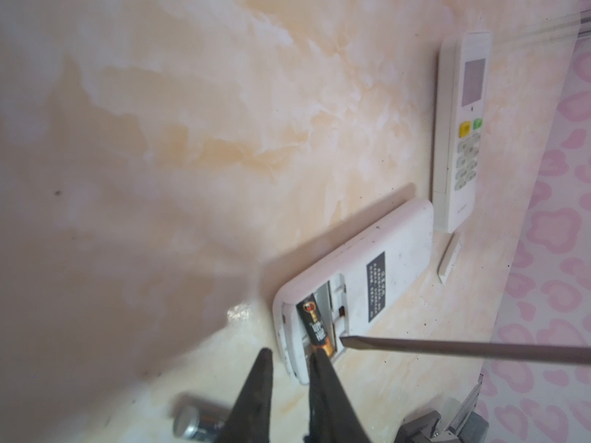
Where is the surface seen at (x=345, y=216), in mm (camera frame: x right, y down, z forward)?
(28, -3, 139)

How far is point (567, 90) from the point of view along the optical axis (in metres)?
0.53

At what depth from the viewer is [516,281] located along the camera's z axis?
575 millimetres

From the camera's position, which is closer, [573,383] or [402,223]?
[402,223]

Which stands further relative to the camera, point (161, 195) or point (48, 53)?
point (161, 195)

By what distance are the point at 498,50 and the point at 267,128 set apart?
27.1 cm

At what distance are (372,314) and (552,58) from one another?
1.646 feet

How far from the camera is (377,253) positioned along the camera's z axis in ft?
0.46

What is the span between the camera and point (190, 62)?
7.6 centimetres

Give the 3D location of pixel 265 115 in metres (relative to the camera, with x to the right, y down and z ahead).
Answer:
(-0.012, -0.038, 0.096)

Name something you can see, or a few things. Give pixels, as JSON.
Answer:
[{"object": "screwdriver", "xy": [483, 347]}]

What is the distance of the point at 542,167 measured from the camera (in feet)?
1.80

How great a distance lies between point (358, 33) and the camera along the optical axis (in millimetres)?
118

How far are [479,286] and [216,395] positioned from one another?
1.382 feet

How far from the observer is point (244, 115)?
3.55 inches

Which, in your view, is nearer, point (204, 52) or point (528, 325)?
point (204, 52)

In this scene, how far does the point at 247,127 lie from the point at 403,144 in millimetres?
115

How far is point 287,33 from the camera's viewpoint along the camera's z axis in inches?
3.71
